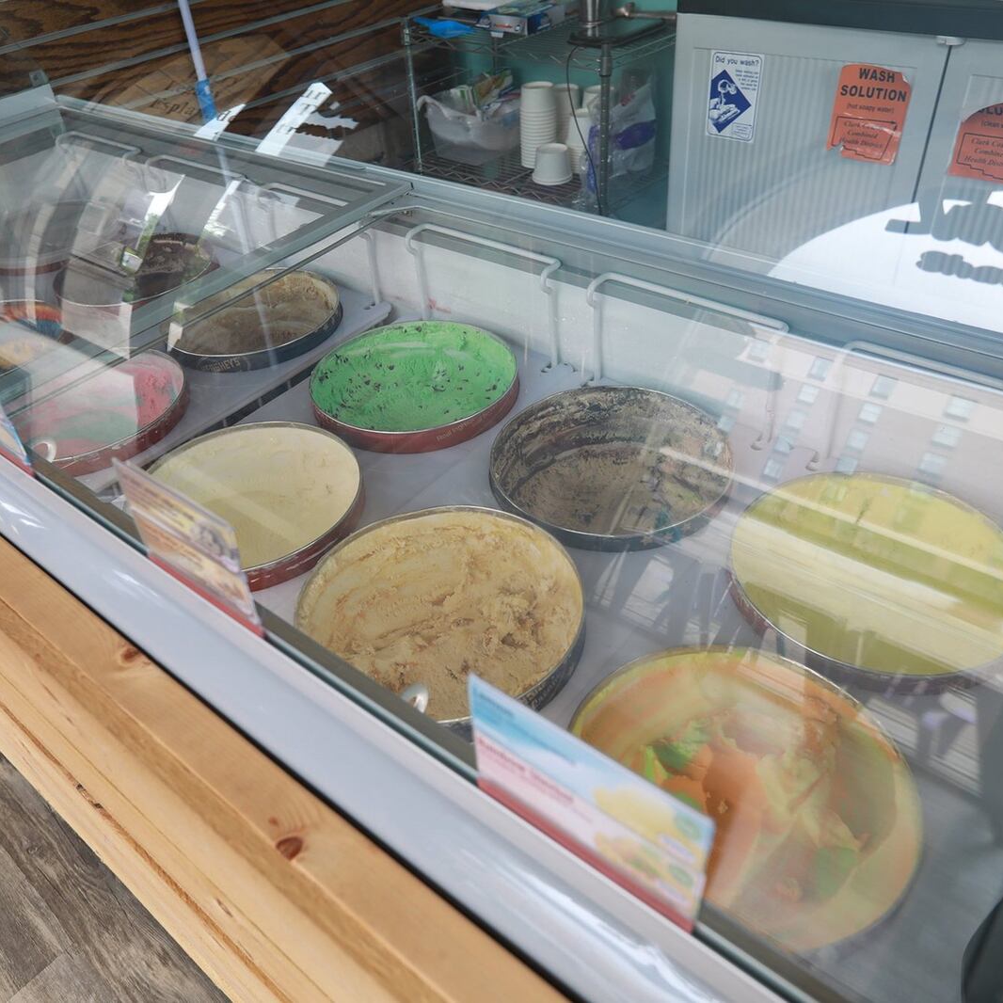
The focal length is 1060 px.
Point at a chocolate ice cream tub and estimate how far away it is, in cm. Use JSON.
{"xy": [451, 606], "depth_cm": 93.7}
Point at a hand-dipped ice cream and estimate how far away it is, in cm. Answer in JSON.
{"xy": [771, 787], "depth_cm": 68.8}
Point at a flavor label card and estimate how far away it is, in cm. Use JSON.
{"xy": [591, 804], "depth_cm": 57.0}
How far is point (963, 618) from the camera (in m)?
0.751
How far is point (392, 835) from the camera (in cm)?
67.0
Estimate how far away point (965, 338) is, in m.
0.867
